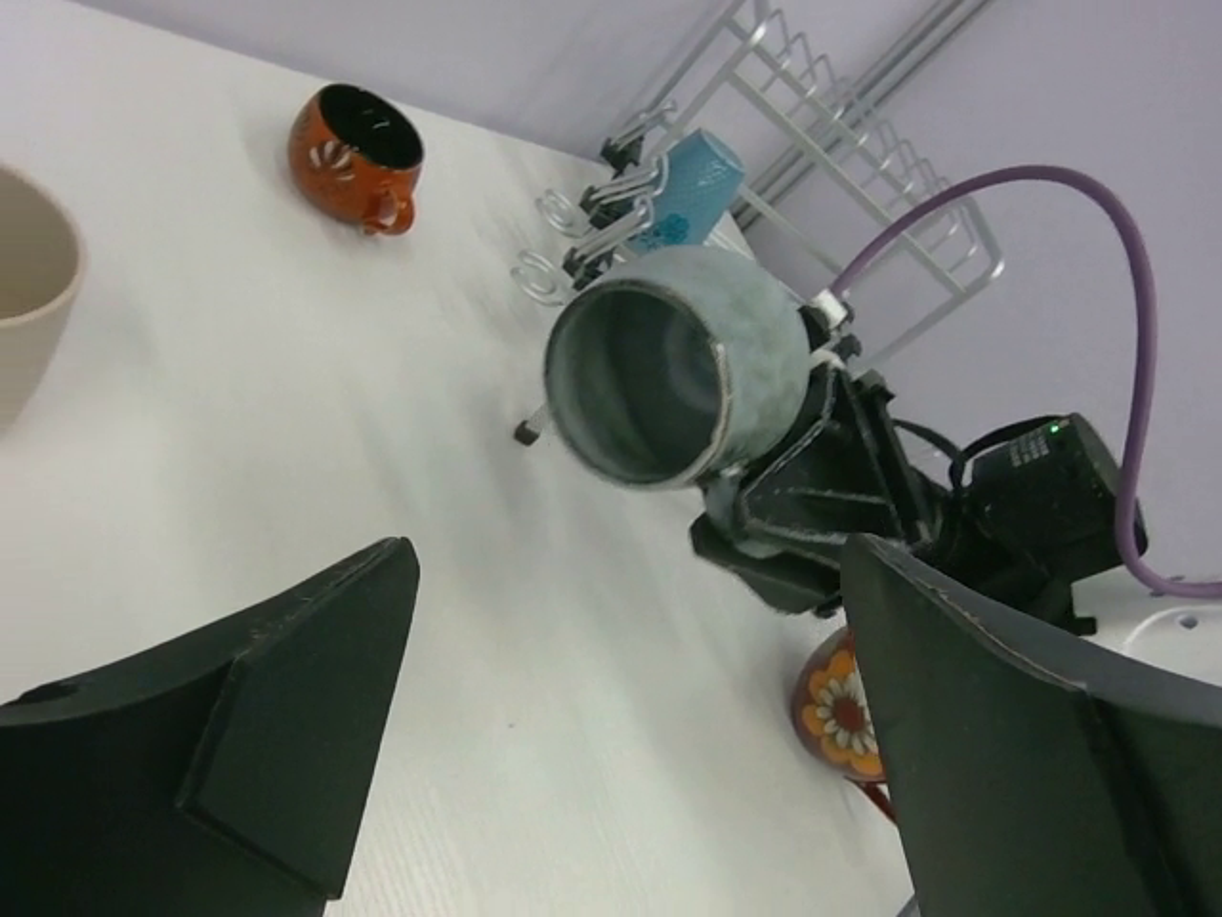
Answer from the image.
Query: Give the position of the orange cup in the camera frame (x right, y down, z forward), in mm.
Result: [-159, -175, 459]
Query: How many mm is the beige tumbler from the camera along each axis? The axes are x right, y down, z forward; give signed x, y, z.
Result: [-214, -81, 272]
